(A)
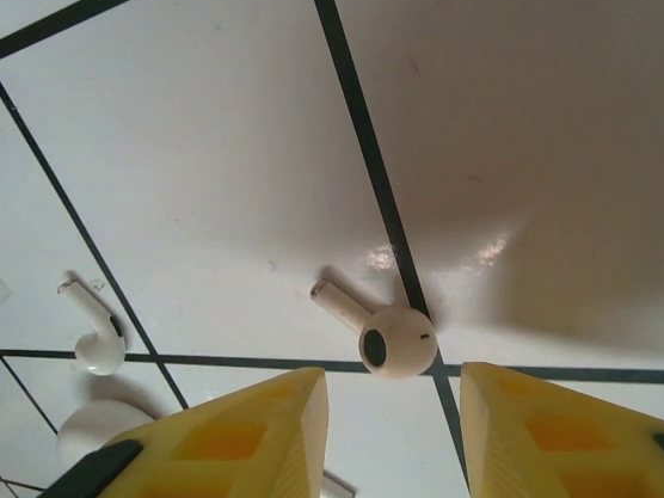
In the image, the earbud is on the left.
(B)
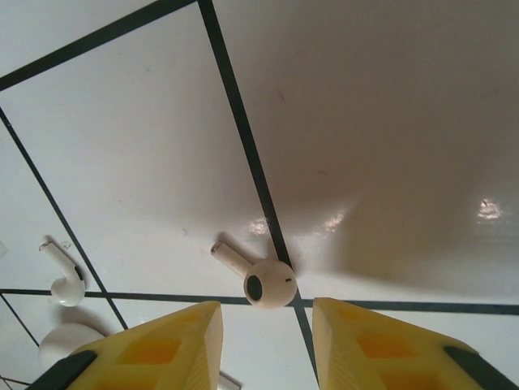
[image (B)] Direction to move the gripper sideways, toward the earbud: left.
